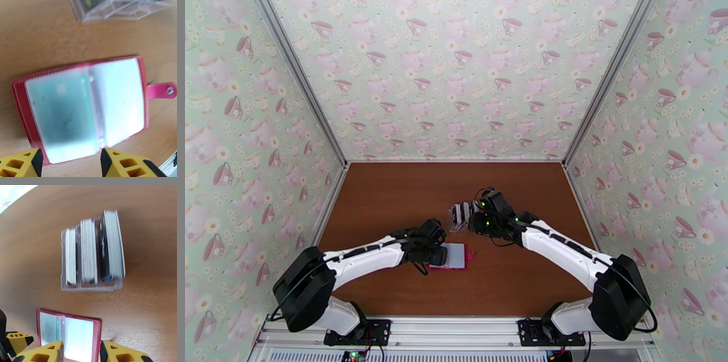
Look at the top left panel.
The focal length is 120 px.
Should the end effector go left or right so it's aligned with the teal credit card at (61, 116)? Answer: left
Relative to the gripper, how far over to the left or right is the card holder at (84, 108)? Give it in cm. Answer: right: 0.9 cm
Along the direction of approach, how far does the card holder at (84, 108) lie ahead of the tips? Give it in cm. Answer: approximately 4.1 cm
How much further along its pointing direction must the tool tip go to reach the level of the teal credit card at (61, 116)? Give it in cm. Answer: approximately 3.3 cm
